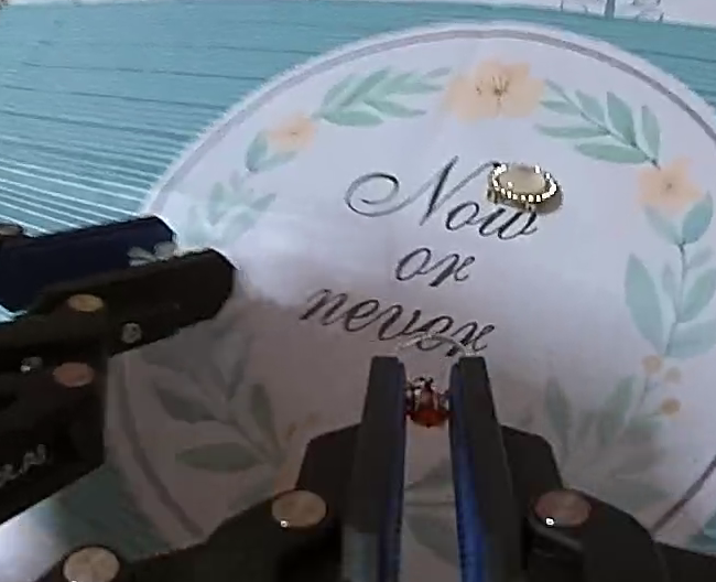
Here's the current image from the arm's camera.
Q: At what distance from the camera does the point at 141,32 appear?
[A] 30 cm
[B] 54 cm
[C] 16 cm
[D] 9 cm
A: [A]
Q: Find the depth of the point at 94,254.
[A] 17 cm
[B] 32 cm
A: [A]
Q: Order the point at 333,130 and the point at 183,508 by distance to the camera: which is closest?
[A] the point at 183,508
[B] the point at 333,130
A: [A]
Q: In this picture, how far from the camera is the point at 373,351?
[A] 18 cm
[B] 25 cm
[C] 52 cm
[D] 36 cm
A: [A]
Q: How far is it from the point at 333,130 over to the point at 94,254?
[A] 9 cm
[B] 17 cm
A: [A]
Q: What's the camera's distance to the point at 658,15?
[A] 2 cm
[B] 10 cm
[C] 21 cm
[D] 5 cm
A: [C]
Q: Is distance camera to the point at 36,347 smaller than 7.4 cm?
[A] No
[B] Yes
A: [A]
